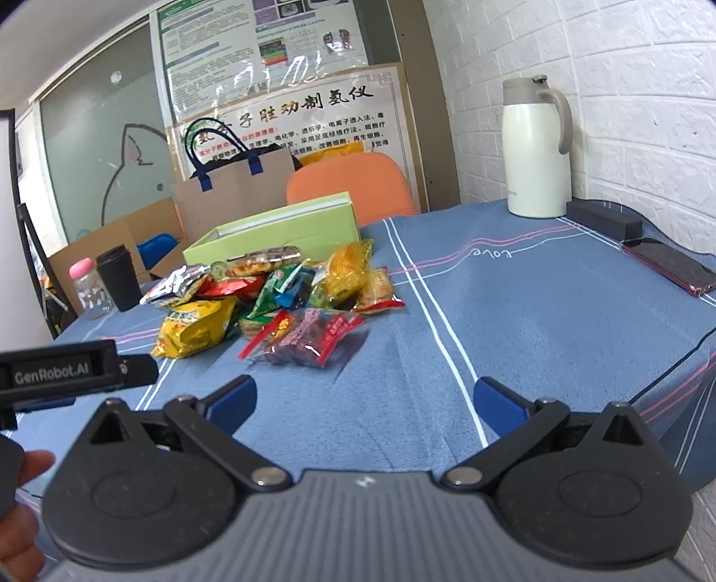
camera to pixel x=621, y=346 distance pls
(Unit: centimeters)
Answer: 22.2
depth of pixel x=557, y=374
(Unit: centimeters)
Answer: 22.0
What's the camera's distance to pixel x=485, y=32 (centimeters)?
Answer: 63.4
